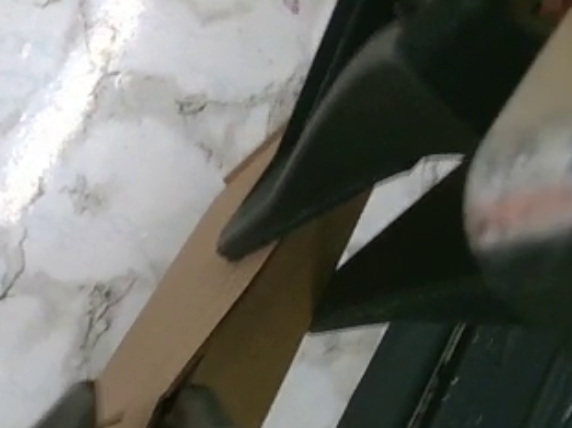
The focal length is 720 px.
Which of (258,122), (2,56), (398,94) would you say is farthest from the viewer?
(258,122)

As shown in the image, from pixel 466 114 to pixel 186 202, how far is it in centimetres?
21.7

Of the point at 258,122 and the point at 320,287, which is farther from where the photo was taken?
the point at 258,122

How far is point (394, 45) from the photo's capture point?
98 mm

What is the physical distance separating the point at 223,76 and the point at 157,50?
0.03m

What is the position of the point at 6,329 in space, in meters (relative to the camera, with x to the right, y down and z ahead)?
(-0.108, 0.044, 0.265)

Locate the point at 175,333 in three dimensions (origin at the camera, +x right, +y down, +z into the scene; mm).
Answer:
(-28, 30, 177)

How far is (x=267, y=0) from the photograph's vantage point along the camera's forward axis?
1.105 feet

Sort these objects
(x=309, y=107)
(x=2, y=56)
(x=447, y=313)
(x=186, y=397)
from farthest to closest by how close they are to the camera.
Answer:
(x=2, y=56) → (x=309, y=107) → (x=447, y=313) → (x=186, y=397)

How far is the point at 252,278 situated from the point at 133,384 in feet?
0.13

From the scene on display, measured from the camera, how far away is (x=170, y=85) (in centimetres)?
31.2

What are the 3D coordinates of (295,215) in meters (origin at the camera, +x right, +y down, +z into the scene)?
(0.002, 0.001, 0.157)

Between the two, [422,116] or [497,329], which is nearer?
[422,116]

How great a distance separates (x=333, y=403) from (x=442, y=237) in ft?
0.54

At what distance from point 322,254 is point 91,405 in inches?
3.28

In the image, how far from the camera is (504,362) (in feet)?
1.12

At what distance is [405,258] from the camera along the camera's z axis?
0.17 metres

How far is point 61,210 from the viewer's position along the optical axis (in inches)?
11.16

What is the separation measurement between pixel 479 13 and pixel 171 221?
0.736 feet

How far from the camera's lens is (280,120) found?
0.33 m

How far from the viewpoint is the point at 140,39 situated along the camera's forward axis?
31.2cm

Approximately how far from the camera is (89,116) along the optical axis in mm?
296

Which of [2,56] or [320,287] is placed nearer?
[320,287]
